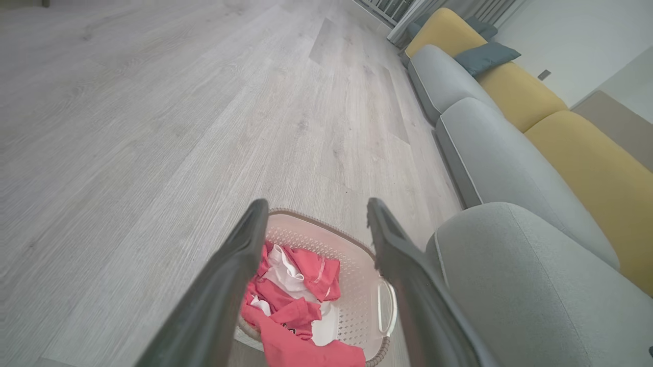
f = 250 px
In the actual world, point (x=446, y=36) is how far from the grey wood-plank floor at (x=153, y=128)? 307.7 cm
In the actual world, point (x=260, y=67) is how far from point (x=477, y=188)? 120.7 cm
In the actual world, point (x=46, y=97) is how far from point (x=297, y=136)? 67.9 cm
